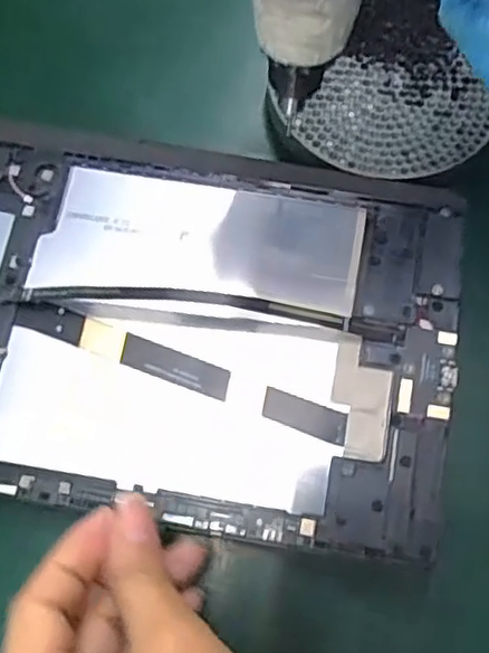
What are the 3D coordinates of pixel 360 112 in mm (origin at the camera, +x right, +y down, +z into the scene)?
(56, -103, 345)

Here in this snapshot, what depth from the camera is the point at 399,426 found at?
0.279m

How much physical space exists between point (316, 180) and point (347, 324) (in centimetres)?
7.2

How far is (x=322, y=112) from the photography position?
34.5 cm

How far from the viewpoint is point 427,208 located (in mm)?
307

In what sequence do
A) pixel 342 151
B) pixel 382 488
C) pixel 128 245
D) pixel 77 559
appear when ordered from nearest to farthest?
pixel 77 559
pixel 382 488
pixel 128 245
pixel 342 151

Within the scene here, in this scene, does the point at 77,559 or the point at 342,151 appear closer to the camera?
the point at 77,559

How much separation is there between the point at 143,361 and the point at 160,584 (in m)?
0.094

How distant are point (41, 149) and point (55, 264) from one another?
57 mm

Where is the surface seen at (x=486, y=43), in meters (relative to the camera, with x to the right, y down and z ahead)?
(0.081, -0.094, 0.237)

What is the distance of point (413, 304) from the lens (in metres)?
0.294

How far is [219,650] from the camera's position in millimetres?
217

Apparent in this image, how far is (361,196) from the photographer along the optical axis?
313 millimetres

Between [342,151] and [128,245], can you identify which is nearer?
[128,245]

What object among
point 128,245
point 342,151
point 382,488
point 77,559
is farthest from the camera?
point 342,151

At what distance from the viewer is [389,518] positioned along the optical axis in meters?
0.266

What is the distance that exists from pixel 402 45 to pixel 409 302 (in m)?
0.142

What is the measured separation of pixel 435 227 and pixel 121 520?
17.6 centimetres

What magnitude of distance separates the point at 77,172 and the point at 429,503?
205 mm

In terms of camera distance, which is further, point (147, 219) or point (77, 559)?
point (147, 219)

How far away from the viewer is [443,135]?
34.0 cm

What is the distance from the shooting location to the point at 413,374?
28.4 centimetres

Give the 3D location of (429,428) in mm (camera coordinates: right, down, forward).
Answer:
(74, 41, 278)
